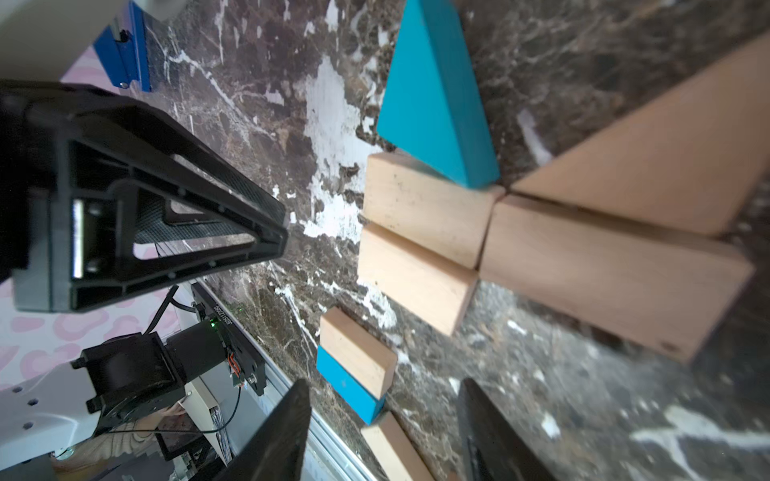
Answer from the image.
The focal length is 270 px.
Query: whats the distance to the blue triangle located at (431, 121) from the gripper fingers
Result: Around 8.8 cm, I'd say.
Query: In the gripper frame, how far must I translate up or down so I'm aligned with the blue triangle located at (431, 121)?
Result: The TCP, moving up or down in the tool frame to center on the blue triangle located at (431, 121), needs to go 8.2 cm up.
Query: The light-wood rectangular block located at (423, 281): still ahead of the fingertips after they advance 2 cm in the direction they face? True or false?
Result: True.
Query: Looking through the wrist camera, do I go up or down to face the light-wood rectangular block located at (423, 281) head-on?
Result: Go up to aim at the light-wood rectangular block located at (423, 281).
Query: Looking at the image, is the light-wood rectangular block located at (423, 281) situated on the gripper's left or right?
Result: From what I can see, right.
